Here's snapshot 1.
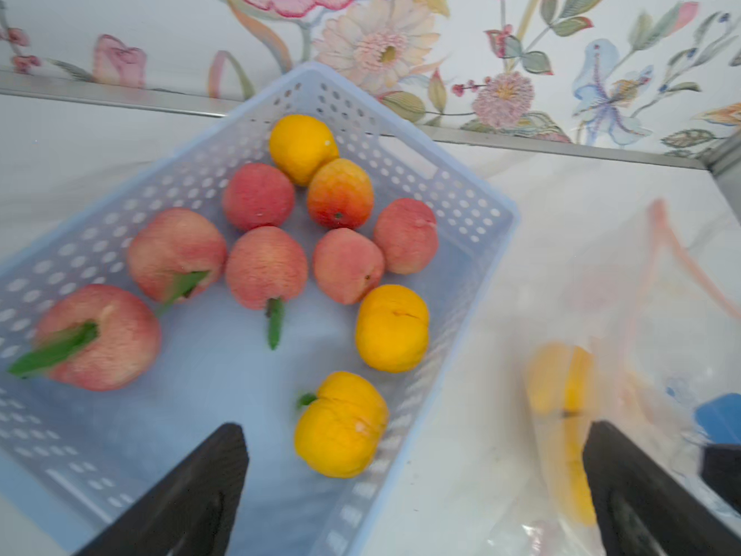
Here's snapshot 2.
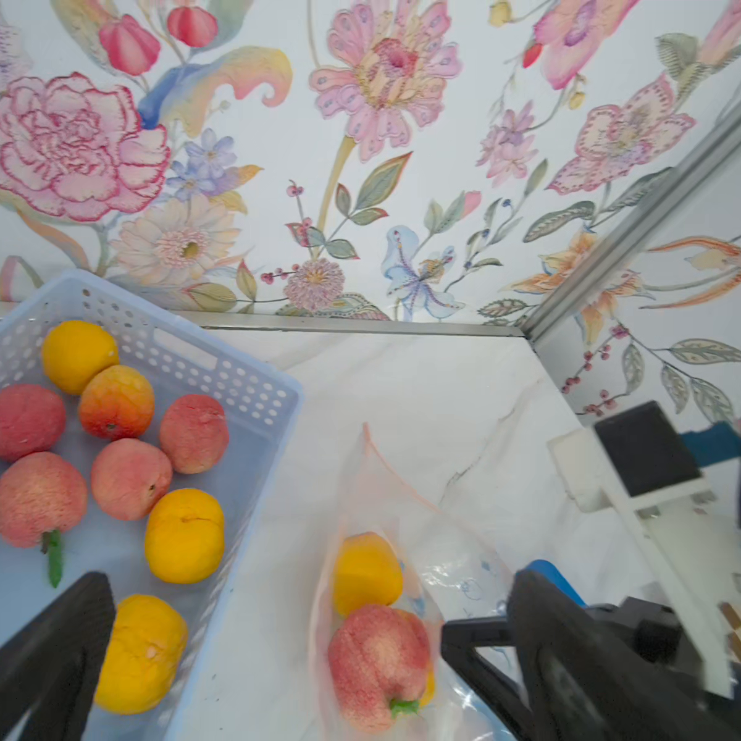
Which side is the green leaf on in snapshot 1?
left
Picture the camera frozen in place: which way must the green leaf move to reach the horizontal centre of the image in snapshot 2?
left
